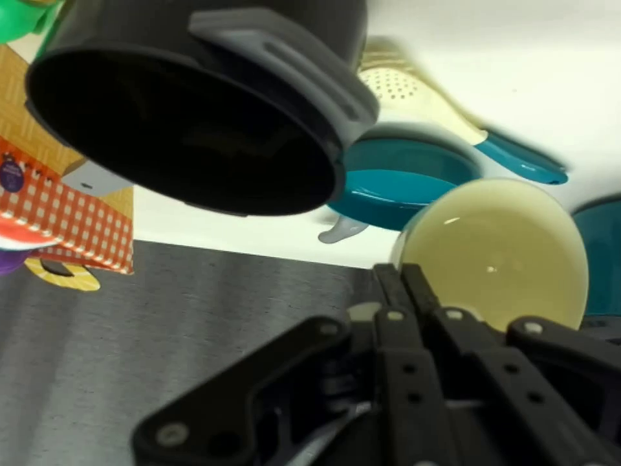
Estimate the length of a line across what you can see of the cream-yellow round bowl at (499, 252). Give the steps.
True size ≈ 7.3 cm
Edges: (417, 214), (588, 290)
Size in pixels = sqrt((588 - 417)^2 + (290 - 214)^2) = 187 px
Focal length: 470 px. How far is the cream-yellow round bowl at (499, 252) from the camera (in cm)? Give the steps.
Depth = focal length * true size / size in pixels = 470 * 7.3 / 187 = 18.3 cm
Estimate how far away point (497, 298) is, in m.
0.189
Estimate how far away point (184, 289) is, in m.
1.155
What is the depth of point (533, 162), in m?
0.284
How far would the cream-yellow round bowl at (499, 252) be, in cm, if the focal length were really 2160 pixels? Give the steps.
Depth = focal length * true size / size in pixels = 2160 * 7.3 / 187 = 84.3 cm
